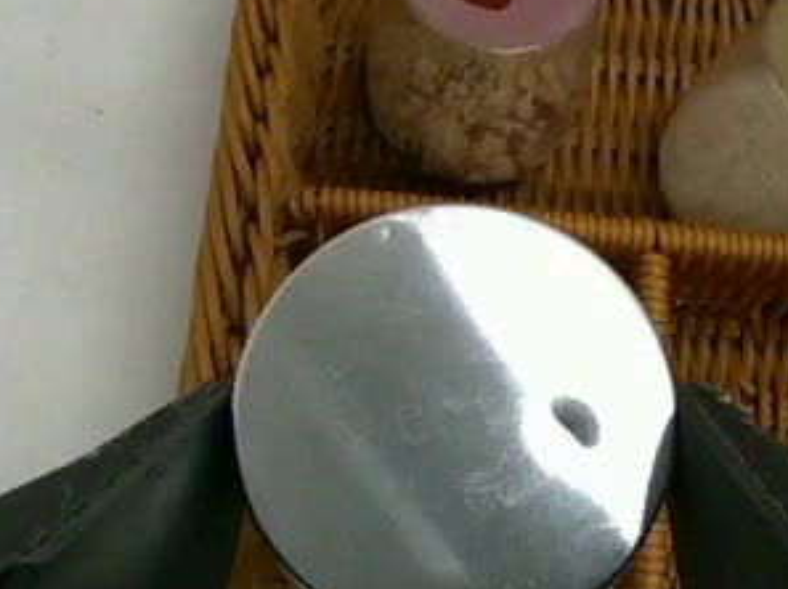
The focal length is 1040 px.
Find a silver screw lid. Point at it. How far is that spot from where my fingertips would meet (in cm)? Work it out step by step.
Where the fingertips would meet: pixel (454, 406), depth: about 14.9 cm
Silver screw lid: pixel (457, 380), depth: about 13.5 cm
Ahead = object depth - fingertip depth = 13.5 - 14.9 = -1.4 cm
Right of the fingertips: about 0.1 cm
Down from the fingertips: about -0.5 cm
Straight-line distance = sqrt(ahead^2 + right^2 + down^2) = sqrt((-1.4)^2 + 0.1^2 + (-0.5)^2) = 1.5 cm
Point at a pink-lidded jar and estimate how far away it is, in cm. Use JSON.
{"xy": [486, 17], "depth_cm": 22.1}
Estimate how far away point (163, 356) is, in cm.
28.9
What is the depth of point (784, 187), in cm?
25.6
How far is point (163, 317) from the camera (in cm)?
29.2
